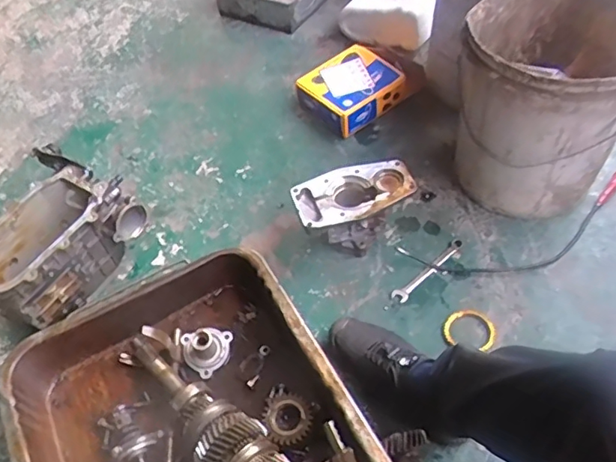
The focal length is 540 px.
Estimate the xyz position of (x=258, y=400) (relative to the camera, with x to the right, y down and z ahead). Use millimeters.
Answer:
(-77, 267, 831)

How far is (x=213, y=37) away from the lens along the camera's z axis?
4.633 feet

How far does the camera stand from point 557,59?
3.495 feet

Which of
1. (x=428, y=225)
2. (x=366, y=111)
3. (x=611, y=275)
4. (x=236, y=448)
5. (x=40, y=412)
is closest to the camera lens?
(x=236, y=448)

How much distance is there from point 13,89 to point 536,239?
1.271 m

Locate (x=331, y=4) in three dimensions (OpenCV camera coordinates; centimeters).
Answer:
(6.1, -59.0, 146.1)

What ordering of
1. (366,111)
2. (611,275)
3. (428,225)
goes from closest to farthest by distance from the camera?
(611,275) < (428,225) < (366,111)

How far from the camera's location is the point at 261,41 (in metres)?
1.353

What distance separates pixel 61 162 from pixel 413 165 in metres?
0.763

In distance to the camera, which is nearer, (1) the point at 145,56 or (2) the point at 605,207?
(2) the point at 605,207

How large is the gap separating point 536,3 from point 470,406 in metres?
0.725

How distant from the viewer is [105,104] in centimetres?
129.7

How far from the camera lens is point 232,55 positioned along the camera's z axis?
4.482ft

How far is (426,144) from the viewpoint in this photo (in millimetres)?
1166

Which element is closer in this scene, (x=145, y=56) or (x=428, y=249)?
(x=428, y=249)

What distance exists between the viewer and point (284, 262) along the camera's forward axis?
99.7 centimetres

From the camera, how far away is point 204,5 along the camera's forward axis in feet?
4.874

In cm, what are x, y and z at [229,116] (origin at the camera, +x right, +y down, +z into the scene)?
(-17.5, -25.4, 121.9)

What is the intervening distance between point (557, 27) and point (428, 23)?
0.267 metres

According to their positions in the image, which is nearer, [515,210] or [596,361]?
[596,361]

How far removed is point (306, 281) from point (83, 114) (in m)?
0.699

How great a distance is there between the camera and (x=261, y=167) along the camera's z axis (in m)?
1.120

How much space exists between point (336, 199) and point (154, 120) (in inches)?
21.88
